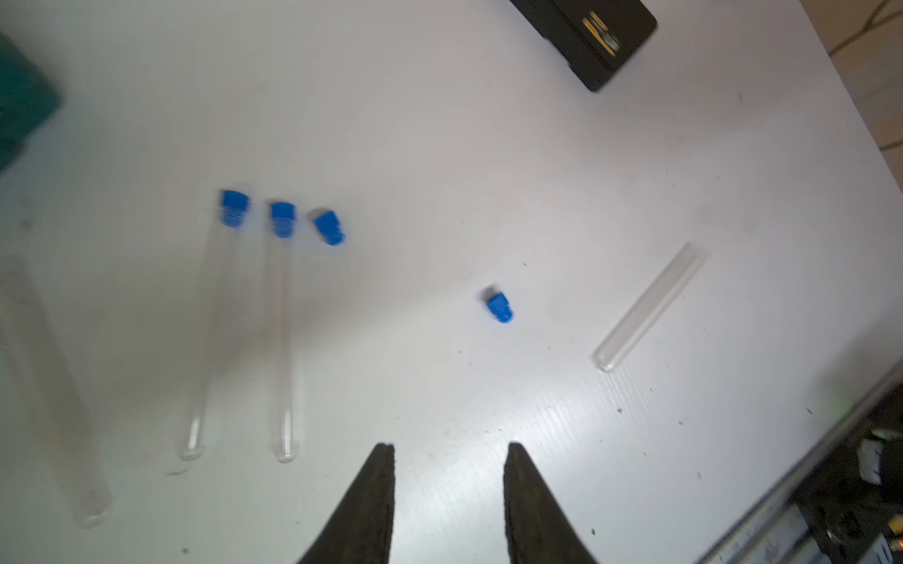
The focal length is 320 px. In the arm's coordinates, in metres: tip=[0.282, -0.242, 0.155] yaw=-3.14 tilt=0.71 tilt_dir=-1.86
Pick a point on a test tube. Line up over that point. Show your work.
Test tube: pixel (233, 200)
Where the gripper would land: (404, 398)
Offset right in the picture ≈ -0.119 m
Offset up in the picture ≈ 0.123 m
Picture right, in the arm's axes = (cos(yaw), sin(yaw)) = (cos(-3.14), sin(-3.14)) = (-1.000, -0.002)
Picture up, in the arm's axes = (-sin(yaw), cos(yaw)) = (0.002, -1.000)
Move = offset right * picture right + offset up * picture up = -0.119 * (-1.000, -0.002) + 0.123 * (0.002, -1.000) = (0.119, -0.123) m
Goal = tip + move = (0.282, -0.242) + (0.119, -0.123) = (0.401, -0.365) m
Length of the move = sqrt(0.119^2 + (-0.123)^2) = 0.171 m
Lined up before moving (within 0.02 m)? 0.171 >= 0.02, so no
